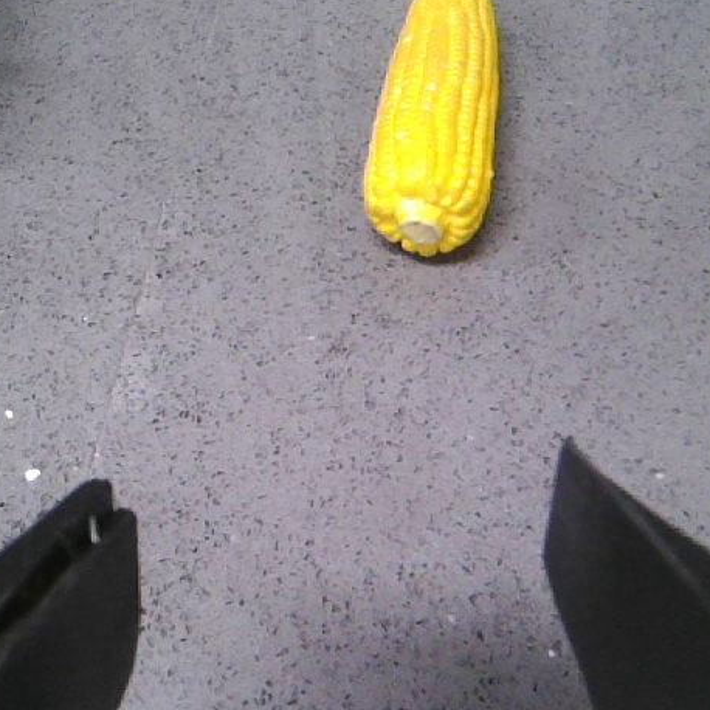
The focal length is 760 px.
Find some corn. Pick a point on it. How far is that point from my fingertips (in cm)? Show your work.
Where the fingertips would meet: at (341, 529), depth ≈ 11.7 cm
Corn: at (428, 168), depth ≈ 28.9 cm
Ahead = object depth - fingertip depth = 28.9 - 11.7 = 17.2 cm
Right of the fingertips ≈ 3.7 cm
Down from the fingertips ≈ -8.9 cm
Total distance = √(ahead² + right² + down²) = √(17.2² + 3.7² + (-8.9)²) = 19.7 cm
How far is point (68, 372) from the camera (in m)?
0.297
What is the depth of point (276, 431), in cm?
28.1
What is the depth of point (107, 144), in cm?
36.4
